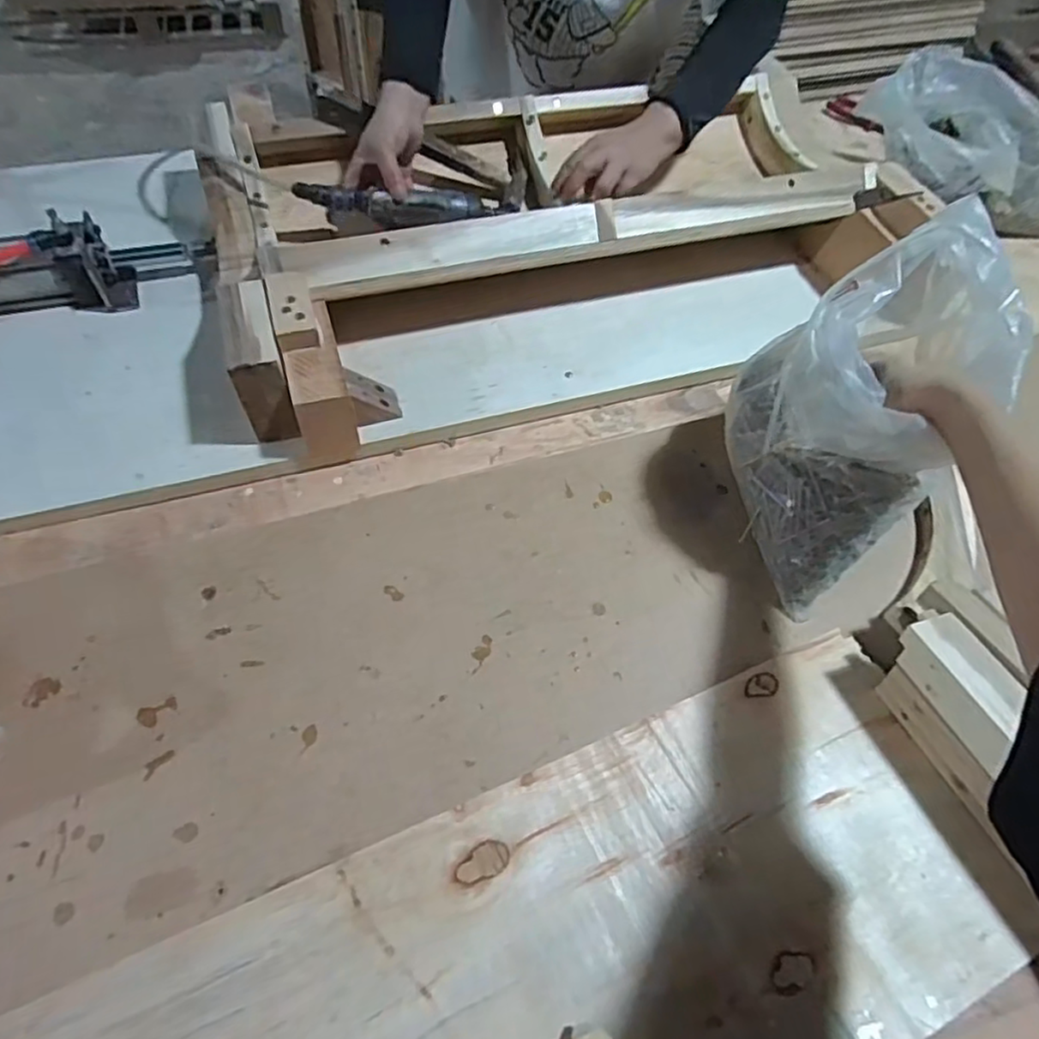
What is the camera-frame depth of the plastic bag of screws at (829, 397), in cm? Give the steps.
Opposite edges: (1004, 251), (750, 530)
Actual size parallel to the image plane: about 30.4 cm
Size in pixels = sqrt((1004 - 750)^2 + (530 - 251)^2) = 377 px
Focal length: about 640 px
Depth = focal length * actual size / size in pixels = 640 * 30.4 / 377 = 51.6 cm
